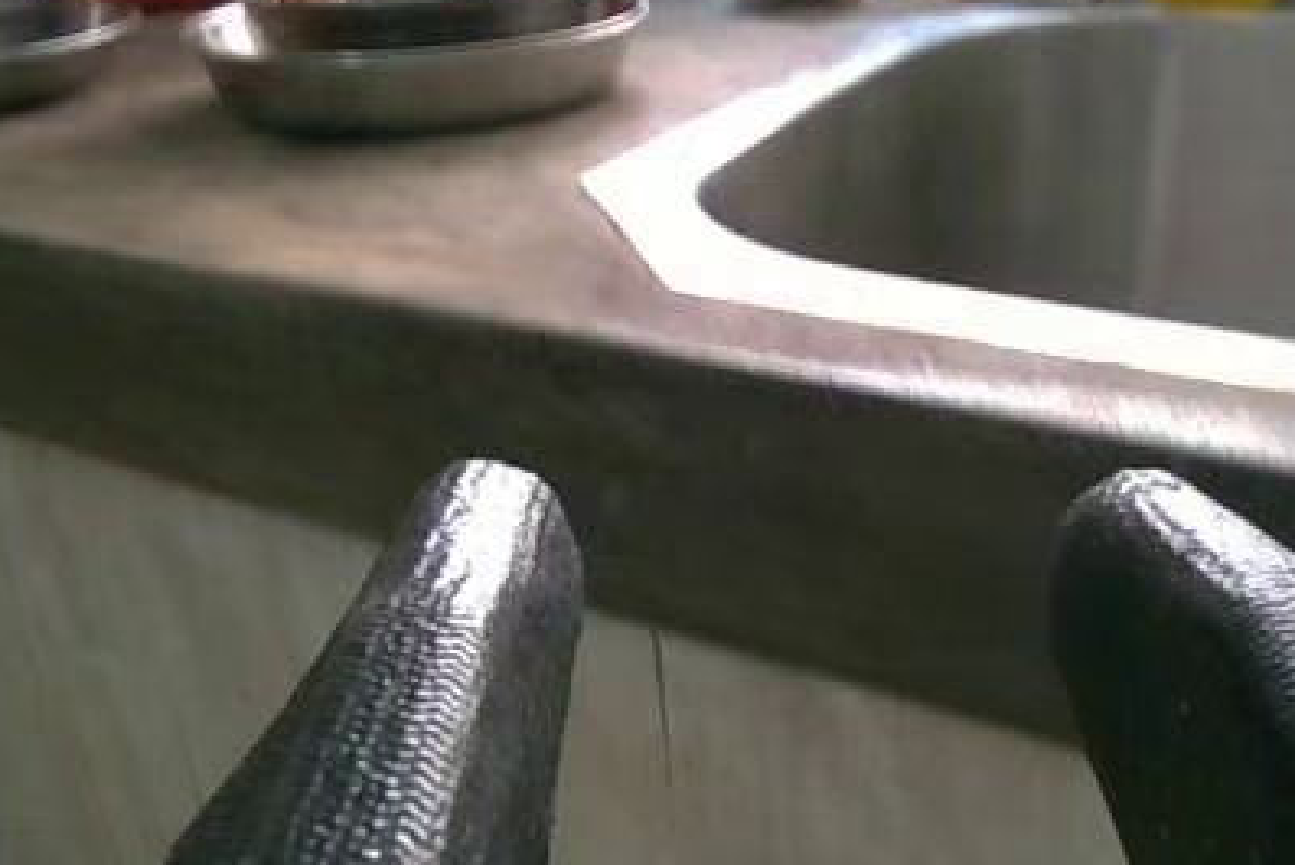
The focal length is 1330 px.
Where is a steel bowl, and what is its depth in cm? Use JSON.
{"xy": [487, 79], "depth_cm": 48.0}
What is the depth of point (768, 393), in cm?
28.5
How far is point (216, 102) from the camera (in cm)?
56.0
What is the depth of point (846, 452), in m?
0.281
